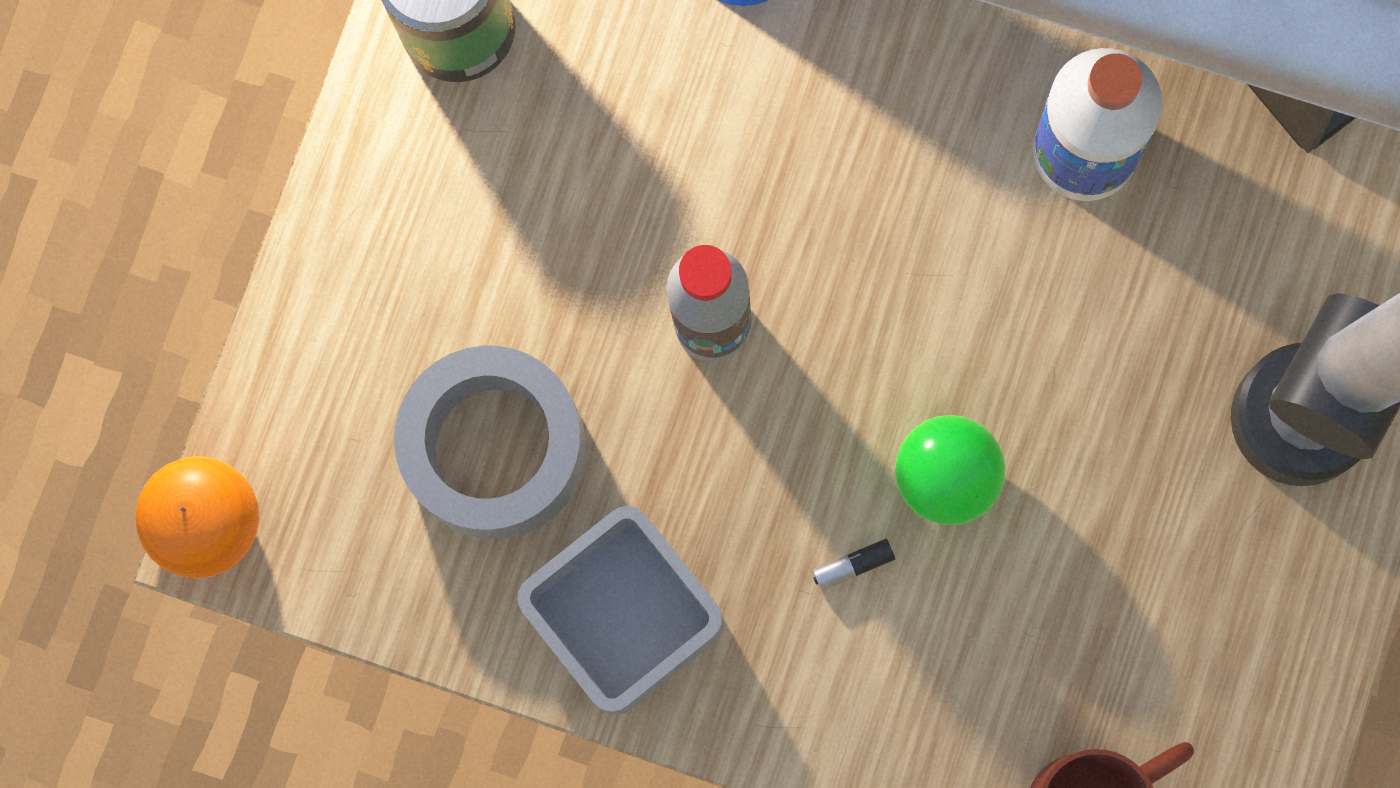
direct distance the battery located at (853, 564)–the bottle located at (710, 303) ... 0.20m
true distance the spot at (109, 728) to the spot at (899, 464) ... 1.01m
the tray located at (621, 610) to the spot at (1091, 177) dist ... 0.39m
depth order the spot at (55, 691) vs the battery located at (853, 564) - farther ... the spot at (55, 691)
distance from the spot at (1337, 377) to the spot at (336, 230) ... 0.63m
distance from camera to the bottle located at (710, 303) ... 1.43m
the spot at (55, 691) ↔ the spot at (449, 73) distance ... 0.91m
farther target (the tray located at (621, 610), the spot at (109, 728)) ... the spot at (109, 728)
